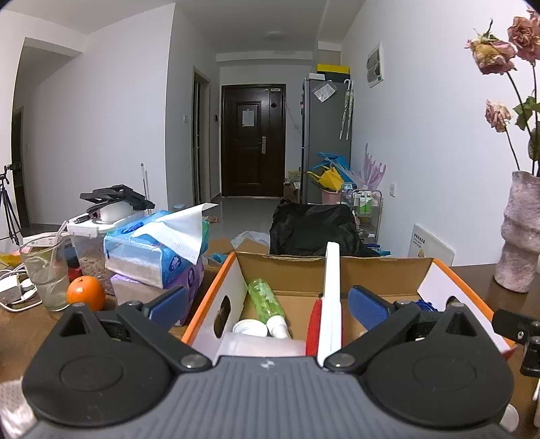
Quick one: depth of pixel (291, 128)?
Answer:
About 13.8 feet
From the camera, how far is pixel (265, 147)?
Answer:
About 14.2 feet
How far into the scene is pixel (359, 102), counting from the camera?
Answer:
About 7.4 feet
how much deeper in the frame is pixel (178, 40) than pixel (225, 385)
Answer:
About 6.8 feet
